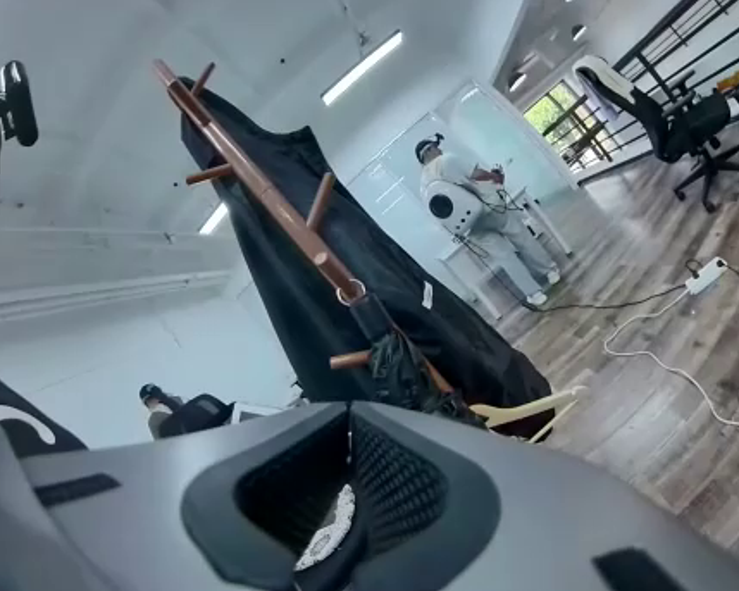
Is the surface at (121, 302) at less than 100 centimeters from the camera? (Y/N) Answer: N
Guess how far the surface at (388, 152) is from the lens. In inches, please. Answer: approx. 146.1 inches
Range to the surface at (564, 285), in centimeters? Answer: approx. 187.7 centimeters
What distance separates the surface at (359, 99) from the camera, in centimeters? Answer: approx. 339.9 centimeters
